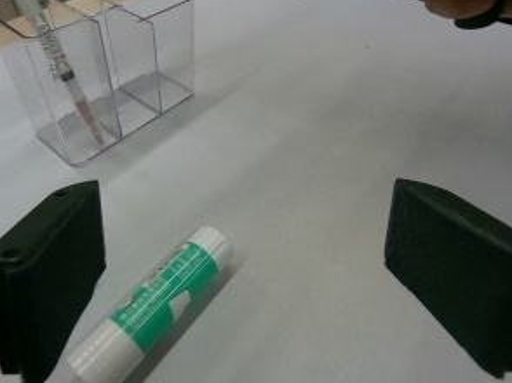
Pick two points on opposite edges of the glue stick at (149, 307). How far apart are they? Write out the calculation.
Physical size ≈ 2.4 cm
Edge pixels: (134, 292), (170, 328)
Apparent size = √((170 - 134)² + (328 - 292)²) = 51 px
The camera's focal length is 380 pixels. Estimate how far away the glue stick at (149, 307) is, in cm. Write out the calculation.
Depth = focal length × physical size / apparent size = 380 × 2.4 / 51 = 17.9 cm
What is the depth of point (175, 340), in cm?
19.3
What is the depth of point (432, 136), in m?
0.305
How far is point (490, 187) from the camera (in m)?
0.269
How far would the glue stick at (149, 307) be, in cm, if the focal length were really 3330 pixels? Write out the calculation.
Depth = focal length × physical size / apparent size = 3330 × 2.4 / 51 = 156.7 cm
